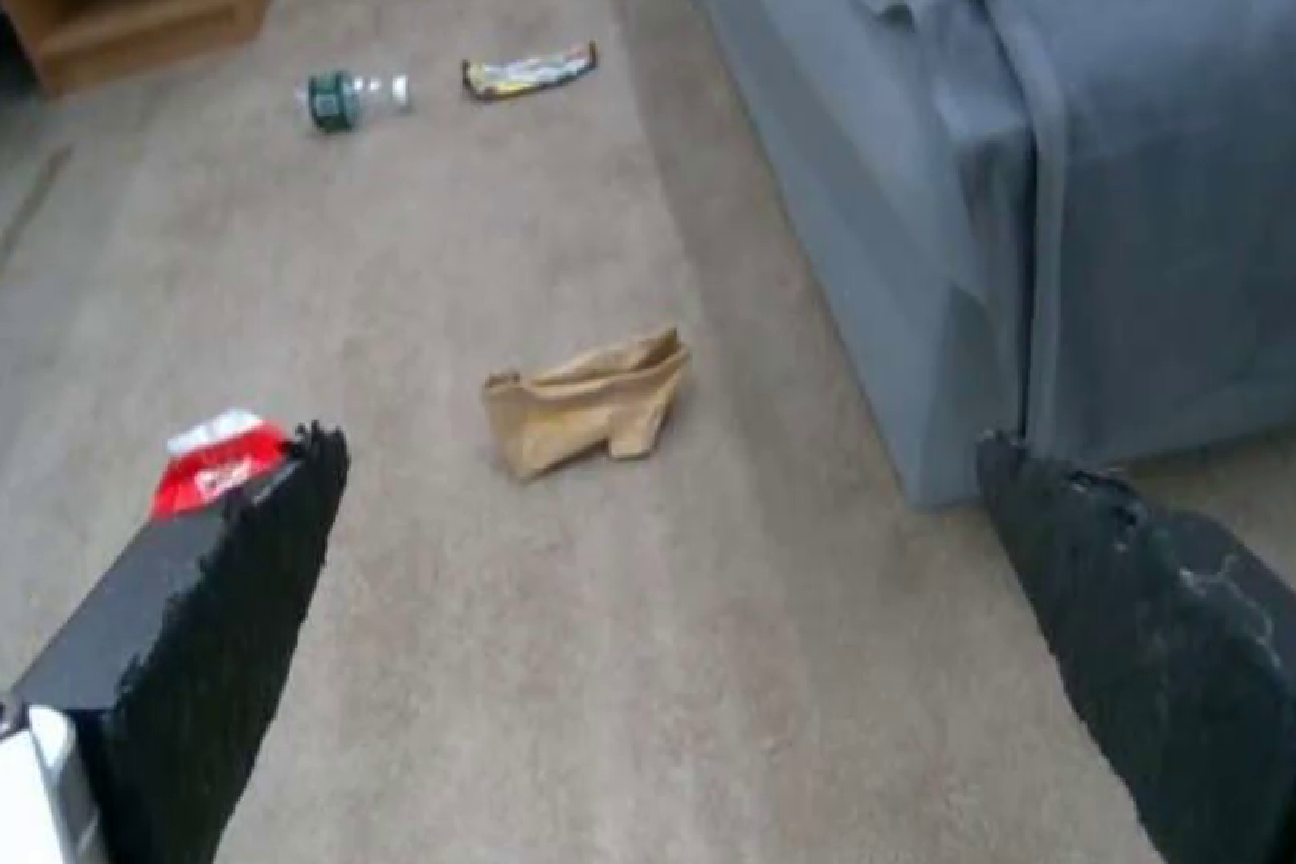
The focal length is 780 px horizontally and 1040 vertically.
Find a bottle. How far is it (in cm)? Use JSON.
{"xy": [338, 99], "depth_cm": 114.1}
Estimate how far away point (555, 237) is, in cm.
92.0
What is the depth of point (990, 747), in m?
0.51
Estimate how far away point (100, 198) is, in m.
1.18
